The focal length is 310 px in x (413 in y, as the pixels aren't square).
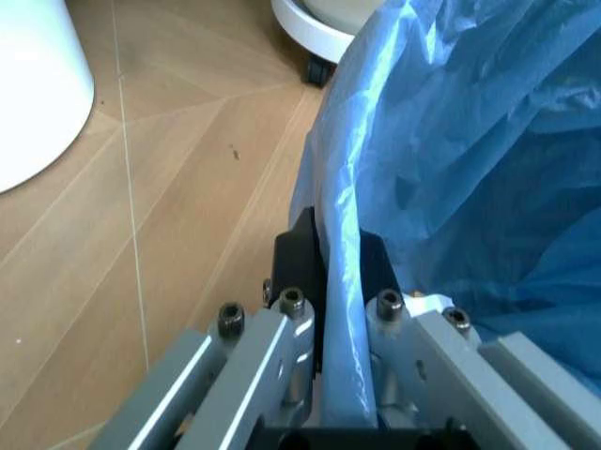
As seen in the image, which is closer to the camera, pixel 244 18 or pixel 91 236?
pixel 91 236

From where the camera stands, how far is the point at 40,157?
50.6 centimetres

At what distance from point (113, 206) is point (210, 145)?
0.612 ft

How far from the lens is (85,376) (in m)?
0.397

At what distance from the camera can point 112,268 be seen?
462 mm

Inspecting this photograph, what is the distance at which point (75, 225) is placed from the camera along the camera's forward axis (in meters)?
0.487

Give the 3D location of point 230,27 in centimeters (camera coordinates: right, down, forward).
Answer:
(-16.5, -37.2, 75.2)

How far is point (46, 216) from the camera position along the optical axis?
19.27 inches

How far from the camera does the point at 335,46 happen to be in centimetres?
60.3

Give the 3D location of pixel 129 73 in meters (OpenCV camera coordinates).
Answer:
(-0.361, -0.248, 0.649)

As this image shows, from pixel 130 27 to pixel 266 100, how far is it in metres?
0.369

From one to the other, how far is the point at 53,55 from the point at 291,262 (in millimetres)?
582

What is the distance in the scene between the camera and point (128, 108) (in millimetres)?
606

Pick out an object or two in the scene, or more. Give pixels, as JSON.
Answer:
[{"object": "crinkly light-blue bag", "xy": [469, 141]}]

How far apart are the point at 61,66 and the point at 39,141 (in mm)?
100

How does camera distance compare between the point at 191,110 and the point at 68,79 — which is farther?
the point at 191,110

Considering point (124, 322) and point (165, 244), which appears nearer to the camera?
point (124, 322)

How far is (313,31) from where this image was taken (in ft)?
1.996
